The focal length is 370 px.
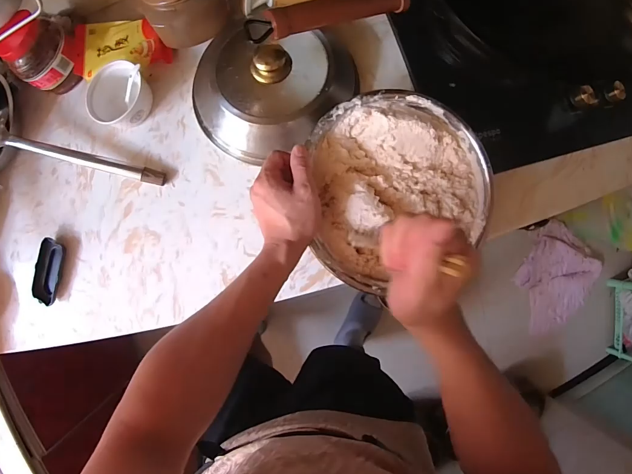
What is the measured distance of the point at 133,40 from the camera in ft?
1.582

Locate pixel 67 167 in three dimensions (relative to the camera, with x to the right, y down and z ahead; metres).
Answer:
(-0.416, -0.109, 0.512)

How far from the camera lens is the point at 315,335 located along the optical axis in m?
1.235

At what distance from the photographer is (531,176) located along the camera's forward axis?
519 mm

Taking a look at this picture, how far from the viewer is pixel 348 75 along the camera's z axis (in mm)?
493

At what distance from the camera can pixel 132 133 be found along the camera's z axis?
0.505 m

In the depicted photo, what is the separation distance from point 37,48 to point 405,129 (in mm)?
566

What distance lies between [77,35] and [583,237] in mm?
1501

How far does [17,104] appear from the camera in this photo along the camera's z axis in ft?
1.682

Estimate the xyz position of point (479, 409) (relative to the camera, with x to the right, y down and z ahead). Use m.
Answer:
(0.140, 0.152, 0.277)

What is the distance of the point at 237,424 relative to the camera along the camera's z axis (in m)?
0.492

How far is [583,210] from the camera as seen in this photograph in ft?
3.326

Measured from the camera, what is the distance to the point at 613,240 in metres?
0.840

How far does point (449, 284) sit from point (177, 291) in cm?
39.6

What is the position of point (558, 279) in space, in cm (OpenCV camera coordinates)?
(83.3, 15.8, 108.2)
